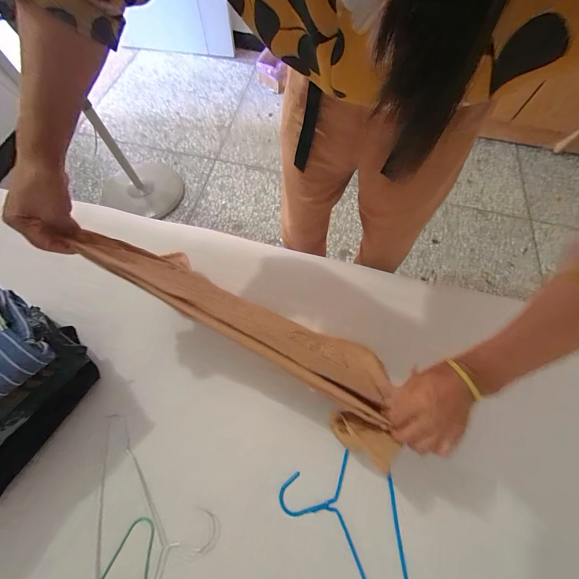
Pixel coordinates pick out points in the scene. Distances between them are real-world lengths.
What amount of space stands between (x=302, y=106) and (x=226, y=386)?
0.55 m

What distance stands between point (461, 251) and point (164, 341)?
49.27 inches

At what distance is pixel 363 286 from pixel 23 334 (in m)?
0.64

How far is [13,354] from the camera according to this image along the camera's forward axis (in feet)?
1.16

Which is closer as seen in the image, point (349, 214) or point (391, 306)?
point (391, 306)

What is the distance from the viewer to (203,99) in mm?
1486

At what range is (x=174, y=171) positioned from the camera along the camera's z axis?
4.305ft

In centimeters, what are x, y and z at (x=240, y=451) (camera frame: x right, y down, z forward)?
(-9.2, 30.0, 47.0)

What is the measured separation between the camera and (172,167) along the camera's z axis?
1327 mm

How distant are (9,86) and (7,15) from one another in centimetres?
84.3

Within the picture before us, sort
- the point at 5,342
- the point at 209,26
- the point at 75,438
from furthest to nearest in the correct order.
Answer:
the point at 209,26 → the point at 75,438 → the point at 5,342

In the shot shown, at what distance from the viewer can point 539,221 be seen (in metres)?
1.21

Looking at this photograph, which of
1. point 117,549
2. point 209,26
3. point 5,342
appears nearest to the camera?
point 5,342

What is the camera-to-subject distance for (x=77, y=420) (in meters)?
0.49

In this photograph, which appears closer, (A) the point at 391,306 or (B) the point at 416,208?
(B) the point at 416,208

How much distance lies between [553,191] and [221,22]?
6.758 ft

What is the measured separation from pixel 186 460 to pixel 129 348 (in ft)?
0.84

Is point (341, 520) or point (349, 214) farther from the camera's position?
point (349, 214)

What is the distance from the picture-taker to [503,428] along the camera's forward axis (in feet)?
1.53

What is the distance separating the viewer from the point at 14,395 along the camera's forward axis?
375mm

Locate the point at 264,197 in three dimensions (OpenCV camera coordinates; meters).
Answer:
(-0.125, -0.463, 1.274)

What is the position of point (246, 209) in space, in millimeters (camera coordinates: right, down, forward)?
(-213, -391, 1248)

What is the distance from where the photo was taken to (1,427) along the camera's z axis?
383 millimetres
